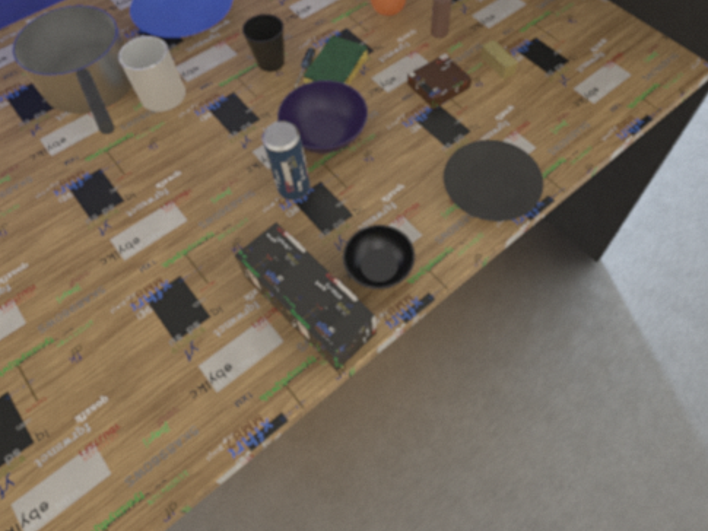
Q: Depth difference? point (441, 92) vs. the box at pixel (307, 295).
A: 20.4 centimeters
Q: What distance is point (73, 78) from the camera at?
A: 96.9 centimeters
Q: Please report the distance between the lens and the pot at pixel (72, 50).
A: 110.3 centimeters
